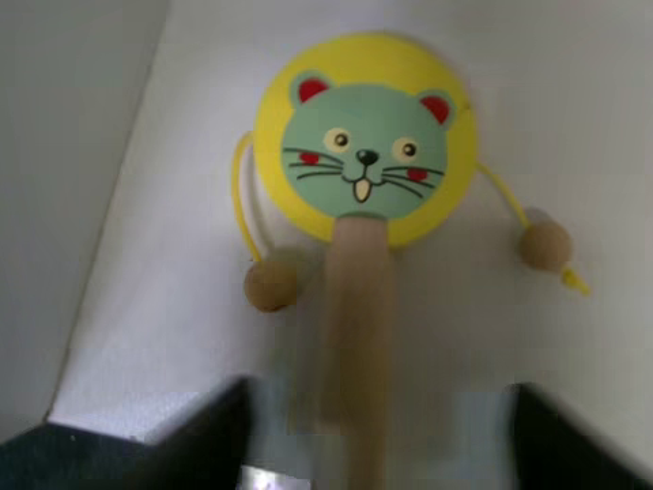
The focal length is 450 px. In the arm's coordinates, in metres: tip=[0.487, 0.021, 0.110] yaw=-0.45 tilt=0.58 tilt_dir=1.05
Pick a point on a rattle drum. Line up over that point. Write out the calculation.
Rattle drum: at (363, 136)
Where the gripper would land: (382, 386)
Gap right in the picture ≈ -0.005 m
Gap up in the picture ≈ 0.057 m
Picture right, in the arm's axes = (cos(yaw), sin(yaw)) = (cos(-0.45), sin(-0.45)) = (0.900, -0.435)
Picture up, in the arm's axes = (-sin(yaw), cos(yaw)) = (0.435, 0.900)
Move = gap right × picture right + gap up × picture up = -0.005 × (0.900, -0.435) + 0.057 × (0.435, 0.900) = (0.020, 0.053) m
Target = tip + move = (0.487, 0.021) + (0.020, 0.053) = (0.507, 0.074) m
Distance to move = √(0.020² + 0.053²) = 0.057 m
Already lined up (within 0.02 m)? 0.057 ≥ 0.02, so no
